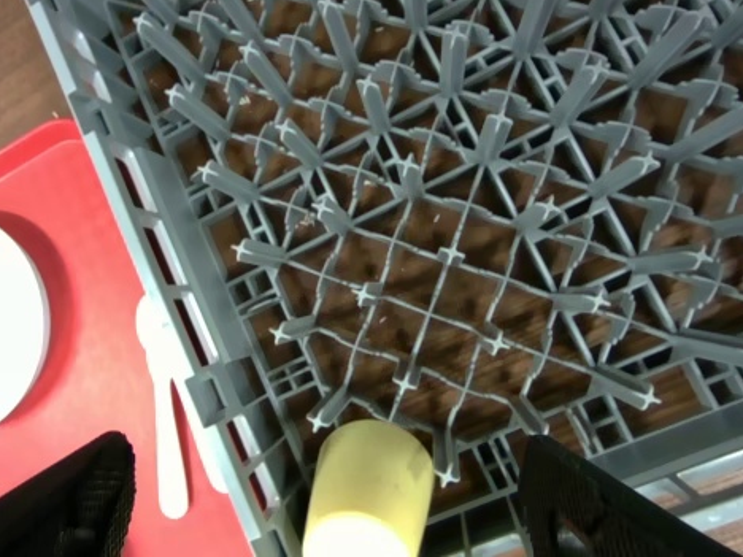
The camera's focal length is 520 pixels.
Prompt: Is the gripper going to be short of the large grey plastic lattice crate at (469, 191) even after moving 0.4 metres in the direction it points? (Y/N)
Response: N

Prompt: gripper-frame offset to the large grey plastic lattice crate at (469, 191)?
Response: You'd move 9.7 centimetres to the right, 2.6 centimetres down and 27.4 centimetres forward.

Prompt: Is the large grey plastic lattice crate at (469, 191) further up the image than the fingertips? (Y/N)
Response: Y.

